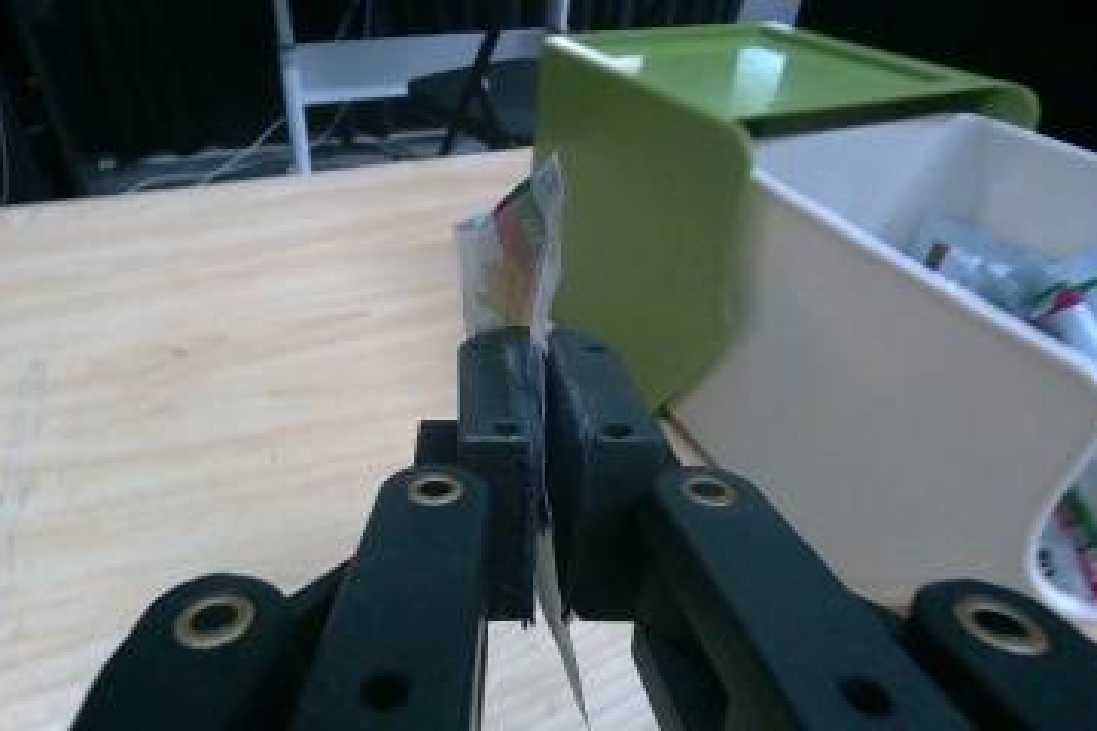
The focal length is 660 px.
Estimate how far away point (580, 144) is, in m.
0.284
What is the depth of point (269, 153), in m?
2.015
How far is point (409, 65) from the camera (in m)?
1.726
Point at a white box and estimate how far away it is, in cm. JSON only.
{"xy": [906, 415], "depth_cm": 17.7}
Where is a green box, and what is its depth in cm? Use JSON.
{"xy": [659, 98], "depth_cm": 23.0}
